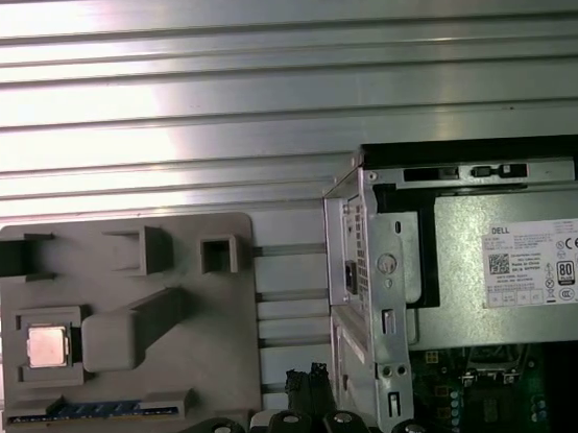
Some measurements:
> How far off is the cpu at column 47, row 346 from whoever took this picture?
The camera is 33.8cm from the cpu at column 47, row 346.
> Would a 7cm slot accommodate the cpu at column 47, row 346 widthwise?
yes
